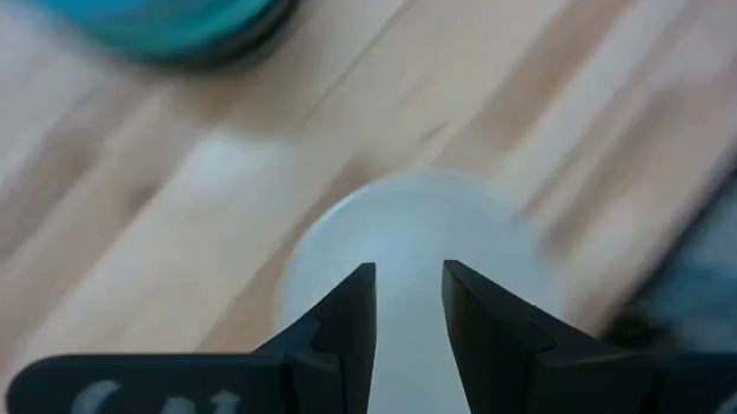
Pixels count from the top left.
How far is pixel (x=75, y=51) away from pixel (x=476, y=160)?
A. 0.887m
B. 0.295m
C. 0.170m
D. 0.511m
B. 0.295m
How far away does pixel (x=476, y=160) sit from the point where this was shot?
A. 0.293m
B. 0.560m
A. 0.293m
between pixel (x=118, y=224) and pixel (x=669, y=105) which is further from camera
A. pixel (x=118, y=224)
B. pixel (x=669, y=105)
B. pixel (x=669, y=105)
0.4m — is pixel (x=230, y=39) closer than that to the camera?
A. Yes
B. No
A. Yes
Work out how far pixel (x=217, y=251) is from the camera's viewpoint.
A. 0.963m
B. 0.510m
C. 0.143m
D. 0.270m
D. 0.270m
the depth at pixel (x=75, y=51)?
A. 0.263m
B. 0.396m
C. 0.598m
D. 0.174m
A. 0.263m
